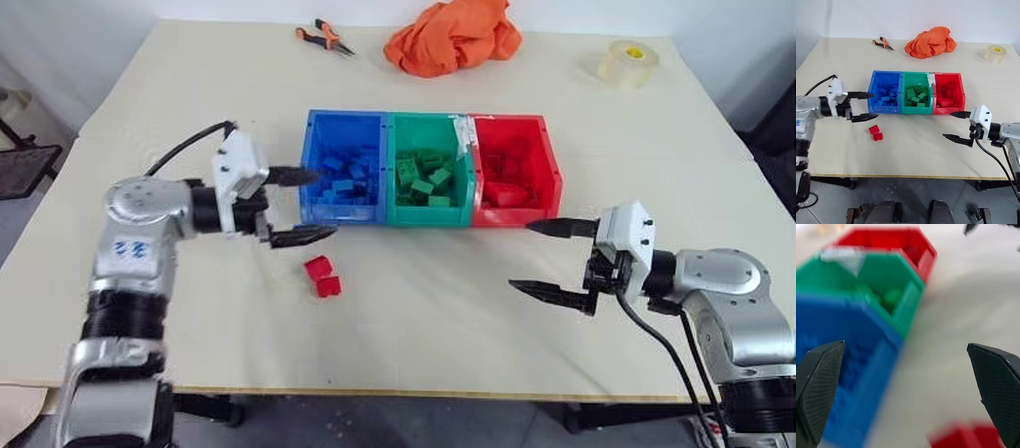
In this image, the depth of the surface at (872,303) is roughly 189 mm.
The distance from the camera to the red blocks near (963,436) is 130 mm.
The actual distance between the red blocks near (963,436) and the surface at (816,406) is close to 108 mm.
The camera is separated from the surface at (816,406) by 62 mm.
